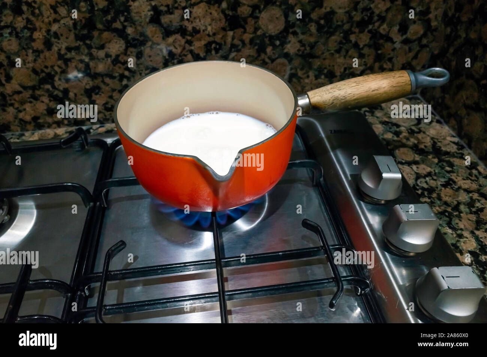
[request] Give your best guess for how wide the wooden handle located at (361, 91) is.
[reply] 2.8 centimetres.
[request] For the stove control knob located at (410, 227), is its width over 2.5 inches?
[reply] No.
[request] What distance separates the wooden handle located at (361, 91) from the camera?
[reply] 51.9 centimetres.
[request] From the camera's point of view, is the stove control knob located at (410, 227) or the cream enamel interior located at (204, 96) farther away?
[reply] The cream enamel interior.
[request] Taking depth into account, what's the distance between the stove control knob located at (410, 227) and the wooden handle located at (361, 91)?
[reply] 14.8 centimetres.
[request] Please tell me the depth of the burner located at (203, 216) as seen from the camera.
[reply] 52.3 centimetres.
